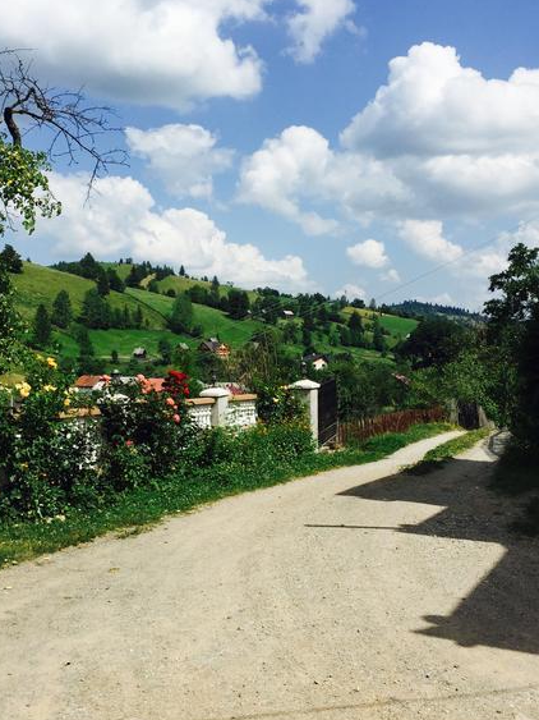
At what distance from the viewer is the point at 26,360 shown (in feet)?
36.4

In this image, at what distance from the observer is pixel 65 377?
993 centimetres

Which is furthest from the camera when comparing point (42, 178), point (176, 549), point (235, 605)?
point (42, 178)

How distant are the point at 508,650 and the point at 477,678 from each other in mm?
580

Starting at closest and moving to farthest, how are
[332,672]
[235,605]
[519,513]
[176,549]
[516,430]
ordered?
[332,672], [235,605], [176,549], [519,513], [516,430]

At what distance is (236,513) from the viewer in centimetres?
1008

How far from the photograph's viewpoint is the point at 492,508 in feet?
33.2

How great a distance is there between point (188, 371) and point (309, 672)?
24.7 meters

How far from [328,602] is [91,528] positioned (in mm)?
3912

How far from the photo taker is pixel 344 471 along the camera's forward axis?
14.6 meters

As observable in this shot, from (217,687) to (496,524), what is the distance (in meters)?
5.78

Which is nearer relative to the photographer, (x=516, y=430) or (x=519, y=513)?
(x=519, y=513)

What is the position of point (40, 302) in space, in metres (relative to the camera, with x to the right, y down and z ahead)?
(-5.05, -1.26, 14.45)

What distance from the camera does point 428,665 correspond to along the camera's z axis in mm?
4687

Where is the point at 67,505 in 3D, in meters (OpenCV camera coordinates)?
(-2.90, 2.08, 9.47)

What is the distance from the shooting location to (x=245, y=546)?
8119mm

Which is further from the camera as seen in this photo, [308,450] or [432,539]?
[308,450]

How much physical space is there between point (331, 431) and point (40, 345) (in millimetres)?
8643

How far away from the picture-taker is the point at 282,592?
6361 millimetres

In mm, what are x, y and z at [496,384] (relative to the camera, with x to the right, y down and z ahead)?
(10902, 1167, 32250)

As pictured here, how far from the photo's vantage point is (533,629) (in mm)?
5342

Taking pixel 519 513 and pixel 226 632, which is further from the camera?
pixel 519 513

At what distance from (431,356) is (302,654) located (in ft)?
248
